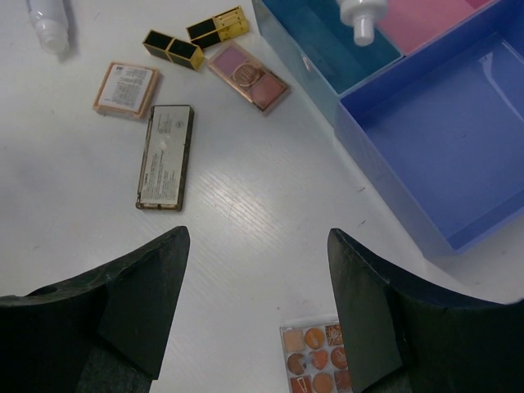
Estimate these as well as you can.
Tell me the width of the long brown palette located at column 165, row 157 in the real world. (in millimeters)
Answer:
55 millimeters
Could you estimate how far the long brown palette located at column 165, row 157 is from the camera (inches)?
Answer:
14.7 inches
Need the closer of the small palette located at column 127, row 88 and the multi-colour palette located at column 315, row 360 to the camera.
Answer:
the multi-colour palette
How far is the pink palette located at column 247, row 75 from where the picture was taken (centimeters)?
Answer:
38.8 centimeters
